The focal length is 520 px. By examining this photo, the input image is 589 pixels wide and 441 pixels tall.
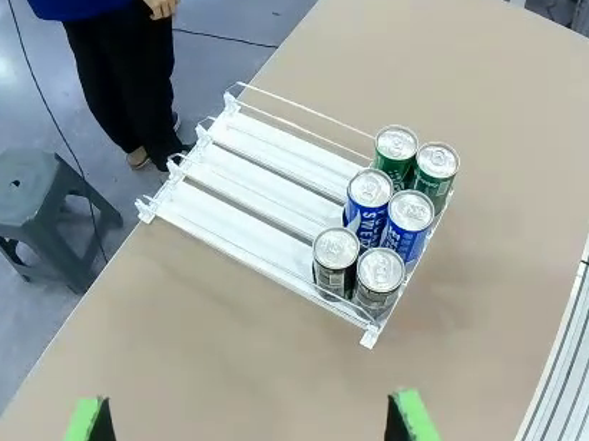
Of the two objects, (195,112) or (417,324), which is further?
(195,112)

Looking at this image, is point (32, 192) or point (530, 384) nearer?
point (530, 384)

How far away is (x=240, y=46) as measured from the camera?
2104 millimetres

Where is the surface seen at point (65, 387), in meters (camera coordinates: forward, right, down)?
(0.622, -0.306, 0.224)

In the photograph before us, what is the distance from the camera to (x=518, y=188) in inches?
28.84

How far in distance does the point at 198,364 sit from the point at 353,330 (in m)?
0.203

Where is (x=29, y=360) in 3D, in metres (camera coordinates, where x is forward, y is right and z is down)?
(1.539, -0.890, 0.468)

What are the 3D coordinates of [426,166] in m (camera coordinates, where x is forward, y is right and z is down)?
(0.586, 0.153, -0.063)

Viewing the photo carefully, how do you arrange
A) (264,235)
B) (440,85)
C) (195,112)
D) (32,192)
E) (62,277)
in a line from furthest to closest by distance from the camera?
(195,112) → (62,277) → (32,192) → (440,85) → (264,235)

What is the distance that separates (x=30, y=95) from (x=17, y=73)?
20.4 centimetres

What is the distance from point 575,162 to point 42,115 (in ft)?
6.710

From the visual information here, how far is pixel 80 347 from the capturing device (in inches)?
25.50

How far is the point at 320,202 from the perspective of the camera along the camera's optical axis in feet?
2.387

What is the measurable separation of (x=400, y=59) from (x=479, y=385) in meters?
0.550

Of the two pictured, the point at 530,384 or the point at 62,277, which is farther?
the point at 62,277

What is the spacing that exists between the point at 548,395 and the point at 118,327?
65.2cm

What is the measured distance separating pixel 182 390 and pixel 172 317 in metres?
0.100

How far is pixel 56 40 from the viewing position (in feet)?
7.353

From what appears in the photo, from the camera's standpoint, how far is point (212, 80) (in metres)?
2.018

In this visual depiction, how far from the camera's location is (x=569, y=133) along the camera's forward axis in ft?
2.542

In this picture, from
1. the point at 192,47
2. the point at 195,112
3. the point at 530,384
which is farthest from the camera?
the point at 192,47

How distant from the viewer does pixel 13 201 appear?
4.404 ft

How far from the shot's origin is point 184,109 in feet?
6.400
